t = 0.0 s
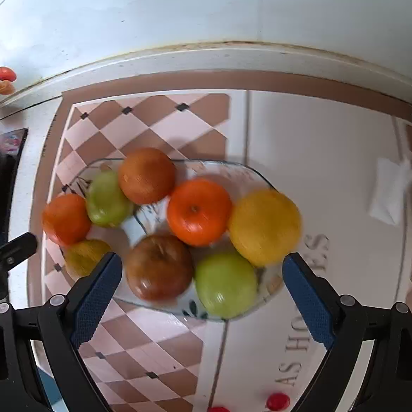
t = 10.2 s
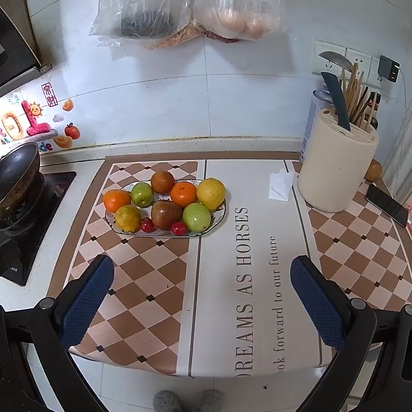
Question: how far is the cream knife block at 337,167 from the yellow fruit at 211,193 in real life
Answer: 26.4 cm

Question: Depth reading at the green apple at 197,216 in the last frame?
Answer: 41.6 cm

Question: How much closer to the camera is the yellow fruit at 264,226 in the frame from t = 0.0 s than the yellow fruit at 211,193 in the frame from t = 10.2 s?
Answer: 28.5 cm

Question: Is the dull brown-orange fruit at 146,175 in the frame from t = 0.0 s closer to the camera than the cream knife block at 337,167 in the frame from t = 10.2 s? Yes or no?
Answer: Yes

